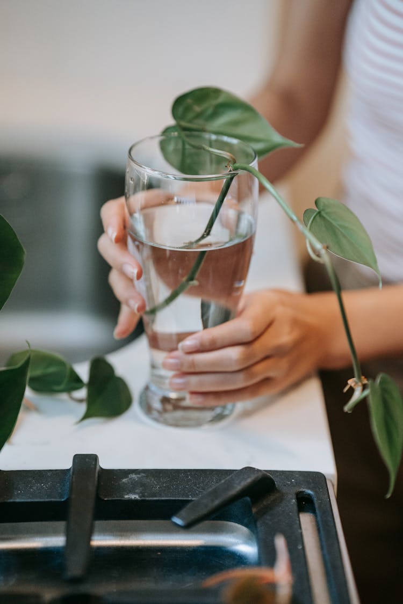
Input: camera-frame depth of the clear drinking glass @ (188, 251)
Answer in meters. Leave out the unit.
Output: 0.622
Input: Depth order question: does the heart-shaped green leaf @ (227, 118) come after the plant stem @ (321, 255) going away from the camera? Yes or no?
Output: yes
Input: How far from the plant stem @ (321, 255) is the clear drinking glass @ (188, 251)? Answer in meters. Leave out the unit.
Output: 0.104
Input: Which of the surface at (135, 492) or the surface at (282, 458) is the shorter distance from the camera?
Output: surface at (135, 492)
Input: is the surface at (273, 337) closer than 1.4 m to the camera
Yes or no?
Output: yes
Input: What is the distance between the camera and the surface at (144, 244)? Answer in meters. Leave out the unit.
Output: 0.638
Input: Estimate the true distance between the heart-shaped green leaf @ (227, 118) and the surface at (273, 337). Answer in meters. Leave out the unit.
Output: 0.151
